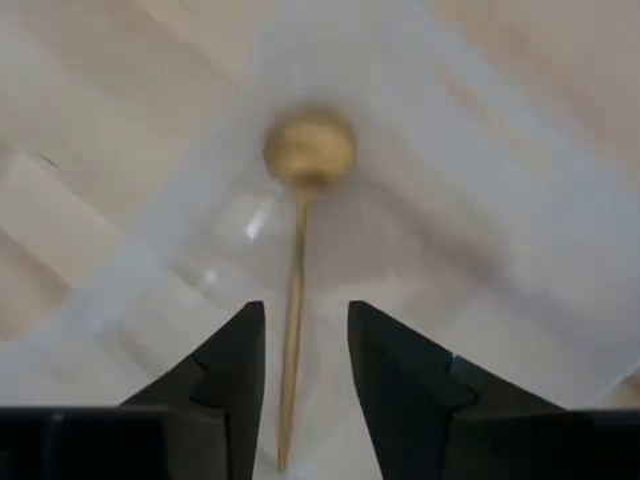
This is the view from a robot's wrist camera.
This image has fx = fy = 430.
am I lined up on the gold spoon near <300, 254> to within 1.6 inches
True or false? true
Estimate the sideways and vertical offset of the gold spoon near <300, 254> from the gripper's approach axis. The gripper should go 0.002 meters right and 0.021 meters down.
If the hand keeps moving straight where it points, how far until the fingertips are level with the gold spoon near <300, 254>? Around 0.093 meters to go.
